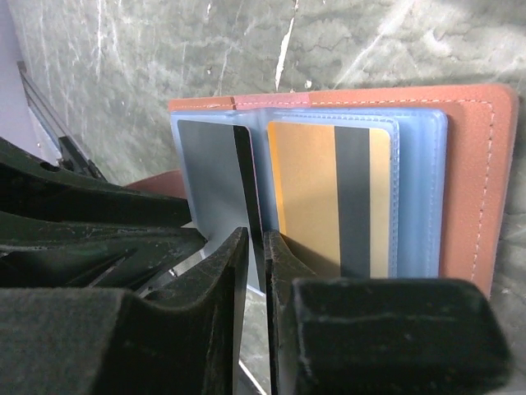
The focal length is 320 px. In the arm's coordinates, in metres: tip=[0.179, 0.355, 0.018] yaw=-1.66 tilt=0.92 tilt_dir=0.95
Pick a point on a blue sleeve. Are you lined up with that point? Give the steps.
Blue sleeve: pixel (419, 189)
Going straight down, the gripper lands at: (274, 226)
Error right in the picture ≈ 0.064 m
Error up in the picture ≈ 0.045 m
Picture right, in the arm's axes = (cos(yaw), sin(yaw)) = (cos(-1.66), sin(-1.66)) = (-0.089, -0.996)
Picture up, in the arm's axes = (-sin(yaw), cos(yaw)) = (0.996, -0.089)
Move = error right · picture right + error up · picture up = 0.064 · (-0.089, -0.996) + 0.045 · (0.996, -0.089) = (0.039, -0.068) m
Target = tip + move = (0.179, 0.355) + (0.039, -0.068) = (0.218, 0.287) m
Length of the move = √(0.039² + (-0.068)²) = 0.078 m
Lined up (within 0.02 m)? 0.078 ≥ 0.02, so no
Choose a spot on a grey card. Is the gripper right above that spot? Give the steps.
Grey card: pixel (206, 173)
Going straight down, the gripper lands at: (274, 226)
Error right in the picture ≈ -0.038 m
Error up in the picture ≈ 0.019 m
Picture right, in the arm's axes = (cos(yaw), sin(yaw)) = (cos(-1.66), sin(-1.66)) = (-0.089, -0.996)
Picture up, in the arm's axes = (-sin(yaw), cos(yaw)) = (0.996, -0.089)
Move = error right · picture right + error up · picture up = -0.038 · (-0.089, -0.996) + 0.019 · (0.996, -0.089) = (0.022, 0.036) m
Target = tip + move = (0.179, 0.355) + (0.022, 0.036) = (0.201, 0.391) m
Length of the move = √(0.022² + 0.036²) = 0.042 m
Lined up (within 0.02 m)? 0.042 ≥ 0.02, so no
